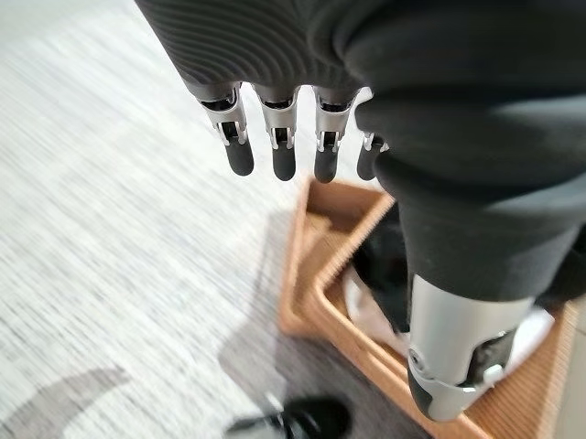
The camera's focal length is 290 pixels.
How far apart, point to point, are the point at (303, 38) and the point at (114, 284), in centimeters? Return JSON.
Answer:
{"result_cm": 55.9}
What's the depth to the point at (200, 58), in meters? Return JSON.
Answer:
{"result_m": 0.083}
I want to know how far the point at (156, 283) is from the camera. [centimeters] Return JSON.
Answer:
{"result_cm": 51.2}
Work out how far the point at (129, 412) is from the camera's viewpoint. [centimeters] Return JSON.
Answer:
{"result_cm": 42.5}
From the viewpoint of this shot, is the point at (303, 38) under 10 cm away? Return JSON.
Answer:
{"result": true}
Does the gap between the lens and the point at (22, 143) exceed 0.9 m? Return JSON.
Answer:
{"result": false}
